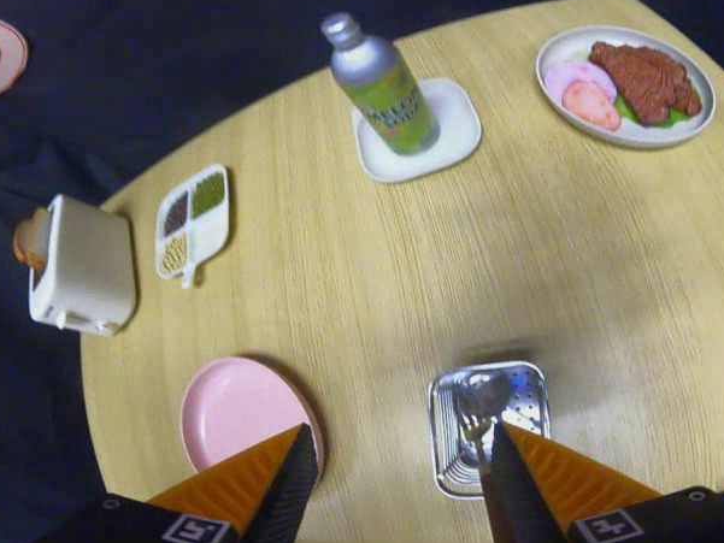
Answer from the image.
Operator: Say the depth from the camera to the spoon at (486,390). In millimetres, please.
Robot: 290 millimetres
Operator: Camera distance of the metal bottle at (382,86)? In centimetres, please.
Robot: 28.6 centimetres
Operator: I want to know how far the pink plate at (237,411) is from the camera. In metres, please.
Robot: 0.414 metres
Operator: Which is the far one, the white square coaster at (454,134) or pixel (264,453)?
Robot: the white square coaster at (454,134)
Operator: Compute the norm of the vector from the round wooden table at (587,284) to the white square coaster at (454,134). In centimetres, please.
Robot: 22.6 centimetres
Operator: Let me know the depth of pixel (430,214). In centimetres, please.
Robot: 38.0 centimetres
